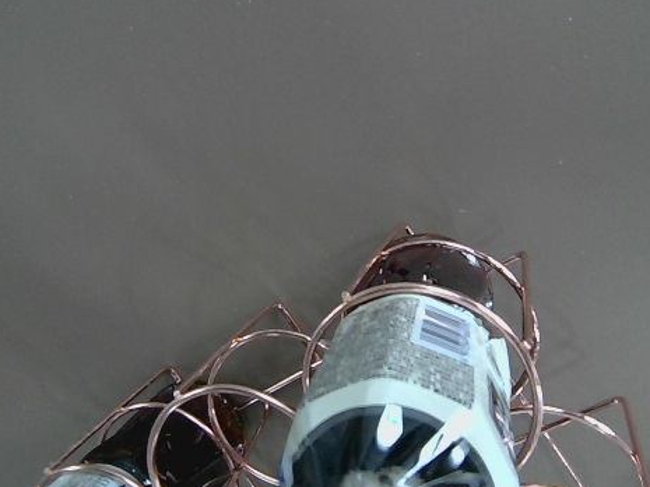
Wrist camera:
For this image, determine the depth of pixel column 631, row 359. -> I'd say 14 in.
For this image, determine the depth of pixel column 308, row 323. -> I'd say 15 in.
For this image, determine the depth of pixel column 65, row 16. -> I'd say 13 in.
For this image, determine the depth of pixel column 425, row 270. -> I'd say 12 in.
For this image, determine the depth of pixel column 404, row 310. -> I'd say 9 in.
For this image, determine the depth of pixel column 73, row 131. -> I'd say 14 in.
